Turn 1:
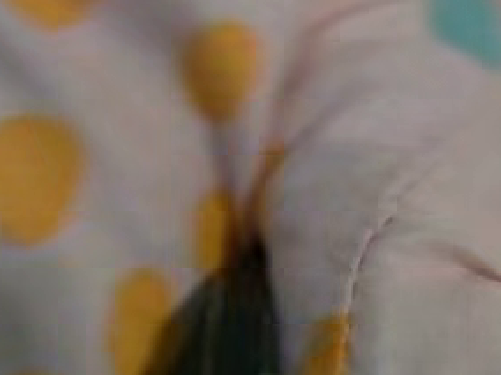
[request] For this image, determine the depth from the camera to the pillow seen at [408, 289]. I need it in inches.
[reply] 2.9
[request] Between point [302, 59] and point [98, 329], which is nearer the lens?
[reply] point [98, 329]
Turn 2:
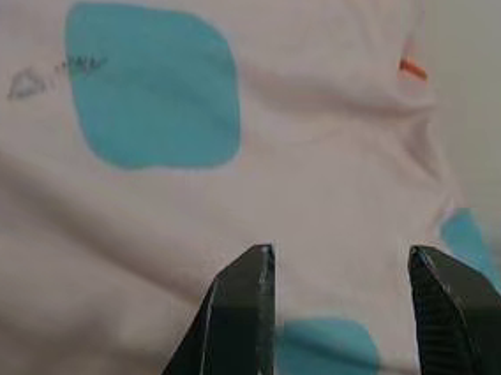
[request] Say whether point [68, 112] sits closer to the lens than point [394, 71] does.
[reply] Yep.
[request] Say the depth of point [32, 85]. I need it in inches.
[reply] 7.8
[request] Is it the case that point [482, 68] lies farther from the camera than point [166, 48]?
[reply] Yep.
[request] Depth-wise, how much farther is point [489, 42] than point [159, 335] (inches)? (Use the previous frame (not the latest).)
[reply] 1.2
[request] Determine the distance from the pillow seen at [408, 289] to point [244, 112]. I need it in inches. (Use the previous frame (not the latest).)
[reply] 1.4
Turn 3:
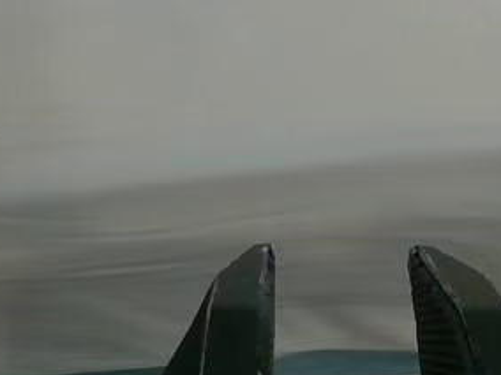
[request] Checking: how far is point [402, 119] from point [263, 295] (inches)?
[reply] 10.8
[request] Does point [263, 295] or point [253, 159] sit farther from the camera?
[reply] point [253, 159]
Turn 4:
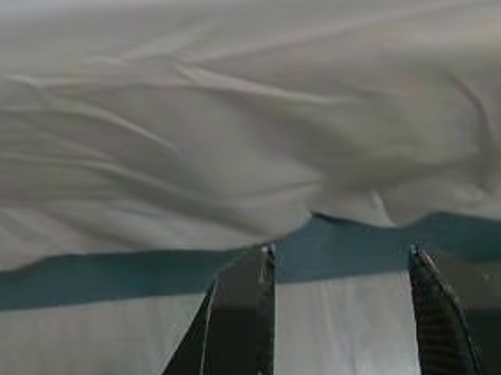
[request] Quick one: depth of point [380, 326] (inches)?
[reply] 28.3
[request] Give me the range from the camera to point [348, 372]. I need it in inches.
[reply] 27.8
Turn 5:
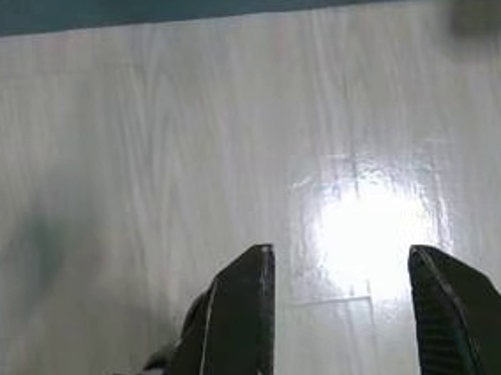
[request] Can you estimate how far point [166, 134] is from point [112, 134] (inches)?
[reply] 2.1
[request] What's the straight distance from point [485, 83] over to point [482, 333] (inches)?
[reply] 25.0
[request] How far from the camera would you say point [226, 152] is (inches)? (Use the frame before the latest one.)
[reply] 16.6
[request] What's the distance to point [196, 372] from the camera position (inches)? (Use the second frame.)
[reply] 3.3
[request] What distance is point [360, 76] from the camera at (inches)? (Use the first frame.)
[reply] 3.9
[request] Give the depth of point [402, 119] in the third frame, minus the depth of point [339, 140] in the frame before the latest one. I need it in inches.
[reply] -2.8
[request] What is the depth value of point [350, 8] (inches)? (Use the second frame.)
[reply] 9.3
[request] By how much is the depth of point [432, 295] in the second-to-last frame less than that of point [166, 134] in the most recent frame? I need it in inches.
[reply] 23.1
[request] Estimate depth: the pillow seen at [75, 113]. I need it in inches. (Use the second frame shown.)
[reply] 7.8
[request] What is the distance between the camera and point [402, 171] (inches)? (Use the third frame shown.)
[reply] 13.8
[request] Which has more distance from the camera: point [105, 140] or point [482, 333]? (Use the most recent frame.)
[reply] point [105, 140]
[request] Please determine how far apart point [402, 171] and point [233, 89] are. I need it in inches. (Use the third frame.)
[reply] 3.8
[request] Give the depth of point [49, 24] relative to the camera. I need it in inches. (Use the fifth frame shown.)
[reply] 26.4
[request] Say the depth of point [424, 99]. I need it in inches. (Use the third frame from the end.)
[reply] 14.0
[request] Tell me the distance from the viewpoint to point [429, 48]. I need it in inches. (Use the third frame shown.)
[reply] 14.4
